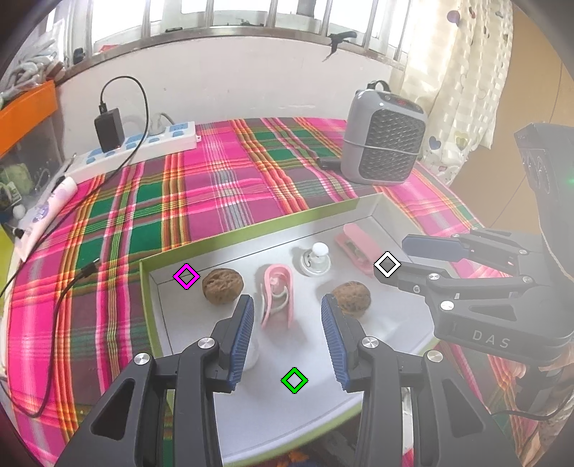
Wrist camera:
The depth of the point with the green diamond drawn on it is 13.0 cm.
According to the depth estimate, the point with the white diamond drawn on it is 13.8 cm from the camera.
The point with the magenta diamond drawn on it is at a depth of 16.8 cm.
